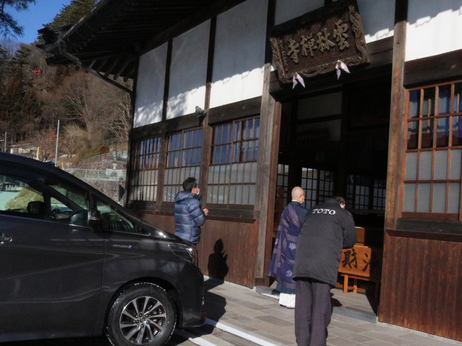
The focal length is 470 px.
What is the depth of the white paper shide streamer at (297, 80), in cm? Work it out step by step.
Endpoints: (295, 72), (295, 87)
Real size ~ 22.1 cm
Size in pixels = 87 - 72 = 15 px
Distance from the camera = focal length * real size / size in pixels = 470 * 22.1 / 15 = 692.5 cm
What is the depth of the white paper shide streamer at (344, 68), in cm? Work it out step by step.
Endpoints: (339, 59), (347, 72)
Real size ~ 20.7 cm
Size in pixels = sqrt((347 - 339)**2 + (72 - 59)**2) = 15 px
Distance from the camera = focal length * real size / size in pixels = 470 * 20.7 / 15 = 648.6 cm
